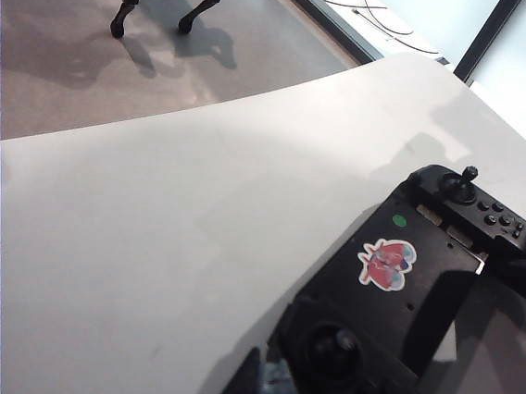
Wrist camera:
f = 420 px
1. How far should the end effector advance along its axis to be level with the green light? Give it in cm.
Roughly 20.6cm.
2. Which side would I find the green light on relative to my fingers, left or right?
Right, judging by the image.
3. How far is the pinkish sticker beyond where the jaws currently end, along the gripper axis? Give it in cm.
16.9cm forward.
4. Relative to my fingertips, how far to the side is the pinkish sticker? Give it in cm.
Best guess: 6.5cm right.
